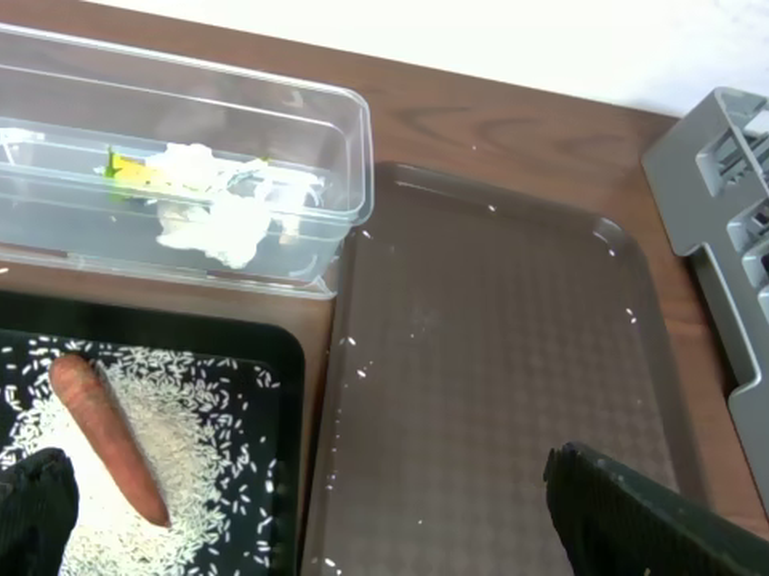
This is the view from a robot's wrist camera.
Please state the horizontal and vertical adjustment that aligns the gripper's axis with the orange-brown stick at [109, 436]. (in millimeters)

left 118 and down 143

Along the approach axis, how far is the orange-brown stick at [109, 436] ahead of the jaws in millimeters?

169

